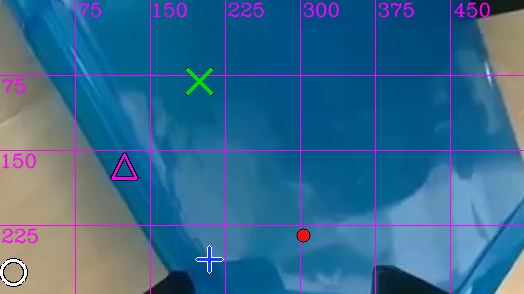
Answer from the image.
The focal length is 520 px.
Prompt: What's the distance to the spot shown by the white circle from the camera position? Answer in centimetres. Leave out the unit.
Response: 11.0

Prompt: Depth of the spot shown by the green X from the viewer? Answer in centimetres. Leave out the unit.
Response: 13.0

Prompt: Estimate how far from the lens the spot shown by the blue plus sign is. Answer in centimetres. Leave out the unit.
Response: 12.6

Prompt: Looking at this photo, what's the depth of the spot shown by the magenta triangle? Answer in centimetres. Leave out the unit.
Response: 11.7

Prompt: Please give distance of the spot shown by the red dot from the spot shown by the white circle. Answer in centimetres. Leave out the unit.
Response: 7.6

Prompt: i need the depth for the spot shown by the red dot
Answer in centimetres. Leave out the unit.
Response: 14.5

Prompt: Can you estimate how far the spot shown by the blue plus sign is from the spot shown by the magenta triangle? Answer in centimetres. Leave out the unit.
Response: 3.1

